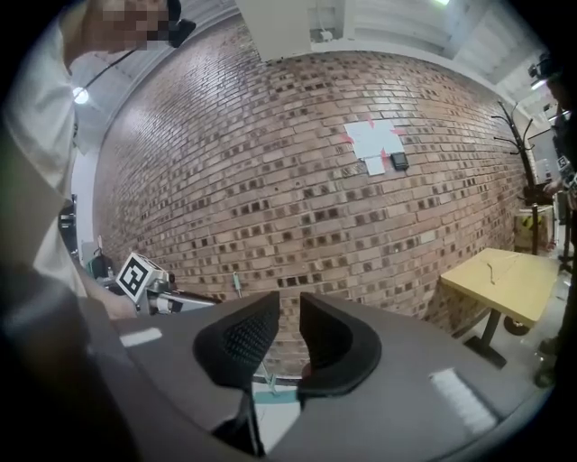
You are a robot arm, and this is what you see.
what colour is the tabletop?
The tabletop is yellow.
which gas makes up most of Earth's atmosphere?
Nitrogen
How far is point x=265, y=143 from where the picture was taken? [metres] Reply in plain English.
The camera is 0.681 meters from point x=265, y=143.
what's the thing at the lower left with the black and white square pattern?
It's a fiducial marker, like an ArUco tag.
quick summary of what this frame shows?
A wide-angle view past dark gripper jaws of a room with a tall brick wall, a table on the right, and part of a person at the left edge.
